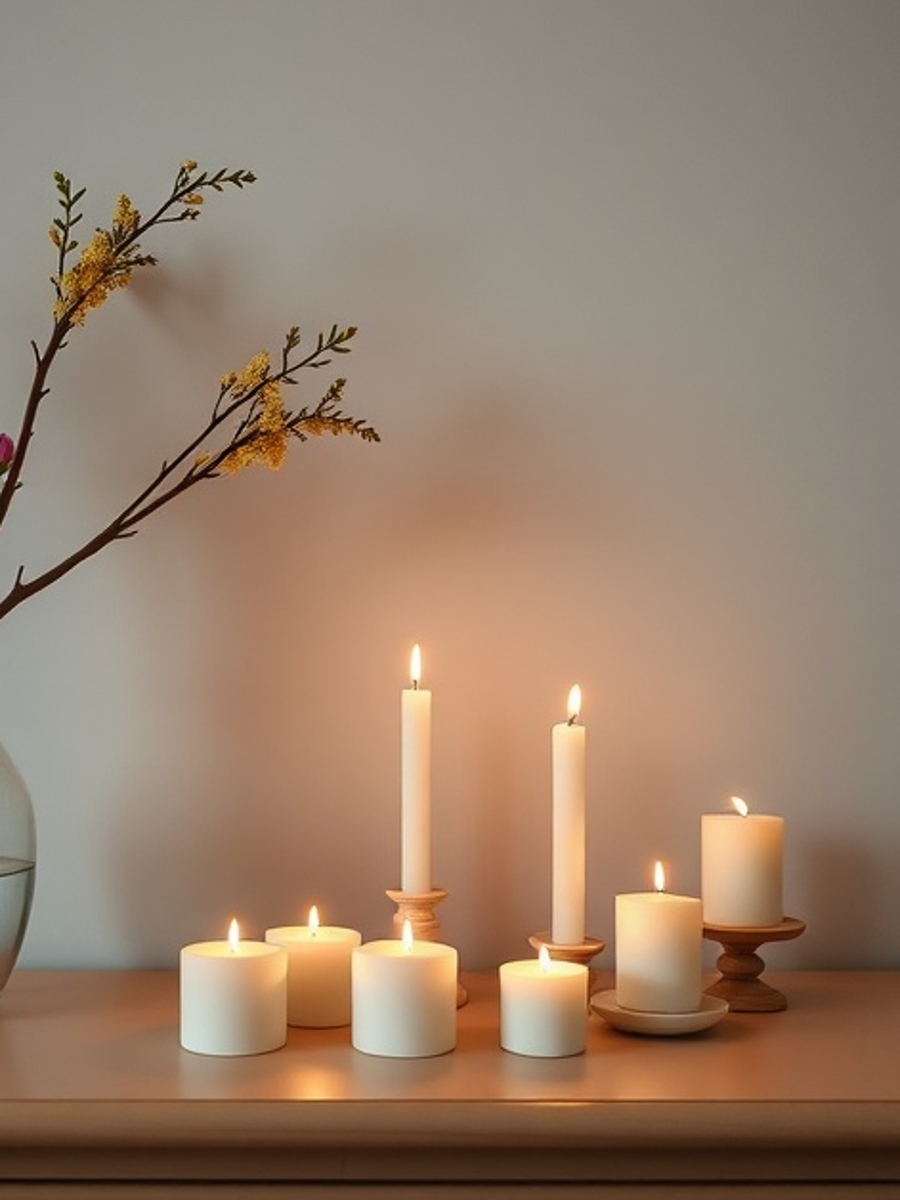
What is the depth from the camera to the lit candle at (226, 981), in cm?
90.6
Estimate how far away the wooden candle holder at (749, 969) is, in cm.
104.5
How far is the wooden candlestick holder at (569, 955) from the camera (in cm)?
101.7
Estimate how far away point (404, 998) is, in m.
0.90
